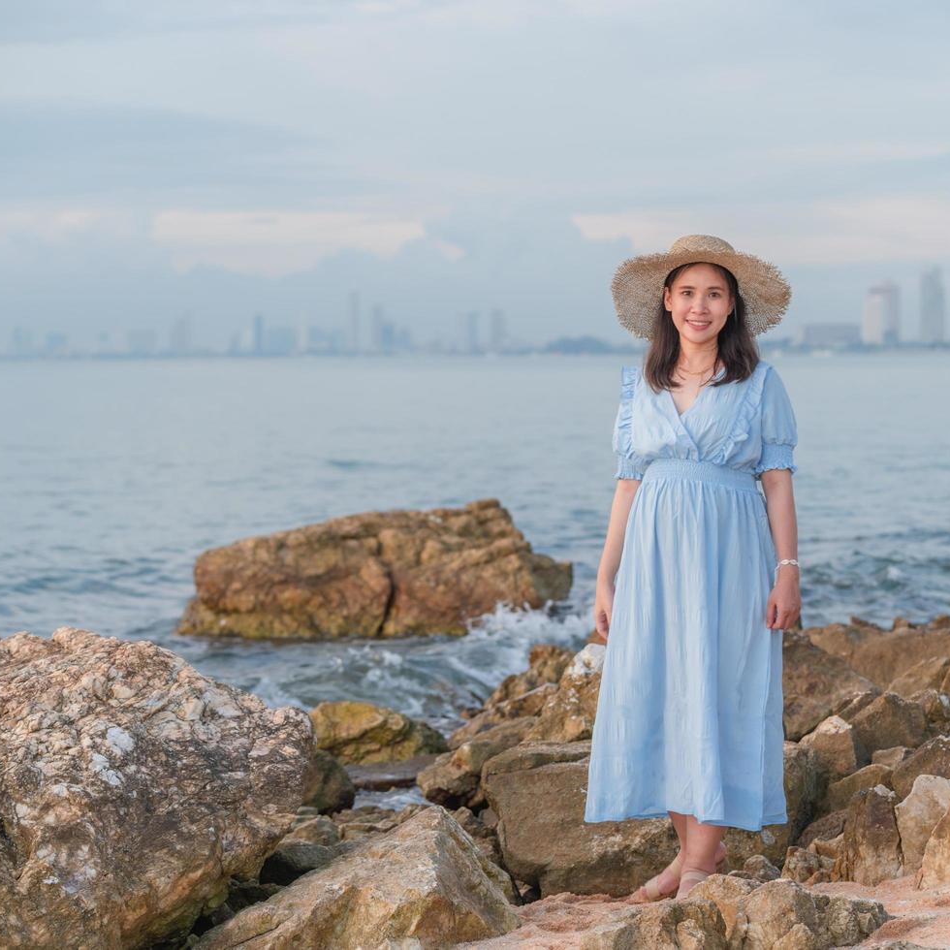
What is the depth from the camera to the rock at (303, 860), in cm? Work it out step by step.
Edges: (261, 884), (331, 846)
Physical size across the view ≈ 28.1 cm
Apparent size = √((331 - 261)² + (884 - 846)²) = 80 px
Focal length ≈ 1360 px
Distance = focal length · physical size / apparent size = 1360 · 28.1 / 80 = 477.7 cm
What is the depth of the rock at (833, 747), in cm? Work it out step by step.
Edges: (817, 725), (856, 771)
Physical size across the view ≈ 26.5 cm
Apparent size = √((856 - 817)² + (771 - 725)²) = 60 px
Distance = focal length · physical size / apparent size = 1360 · 26.5 / 60 = 600.7 cm
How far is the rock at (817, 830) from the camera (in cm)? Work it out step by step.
Edges: (795, 841), (846, 818)
Physical size across the view ≈ 22.6 cm
Apparent size = √((846 - 795)² + (841 - 818)²) = 56 px
Distance = focal length · physical size / apparent size = 1360 · 22.6 / 56 = 548.9 cm
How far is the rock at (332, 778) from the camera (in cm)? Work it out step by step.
Edges: (324, 750), (324, 814)
Physical size across the view ≈ 35.0 cm
Apparent size = 814 - 750 = 64 px
Distance = focal length · physical size / apparent size = 1360 · 35.0 / 64 = 743.8 cm
